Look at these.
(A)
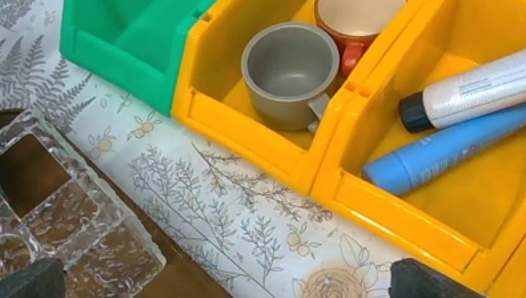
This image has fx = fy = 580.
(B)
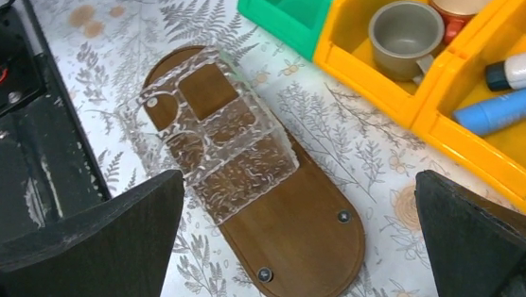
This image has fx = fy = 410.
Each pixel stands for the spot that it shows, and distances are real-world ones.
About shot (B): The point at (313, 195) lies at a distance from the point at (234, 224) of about 7.1 cm.
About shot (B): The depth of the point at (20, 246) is 8.6 cm.
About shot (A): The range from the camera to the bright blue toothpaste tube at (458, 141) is 37.8 cm.
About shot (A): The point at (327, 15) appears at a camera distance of 41.5 cm.
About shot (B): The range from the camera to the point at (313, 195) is 34.5 cm.
